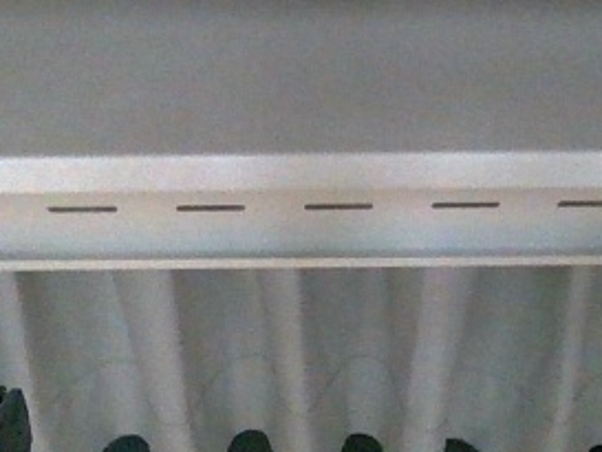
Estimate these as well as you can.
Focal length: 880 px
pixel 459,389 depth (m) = 0.76
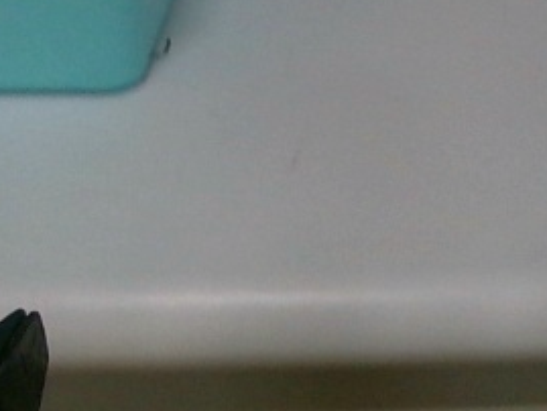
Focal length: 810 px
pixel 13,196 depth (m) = 0.25
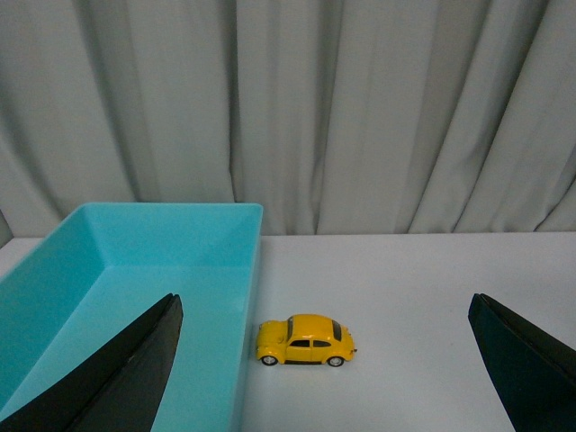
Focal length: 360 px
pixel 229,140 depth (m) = 0.50
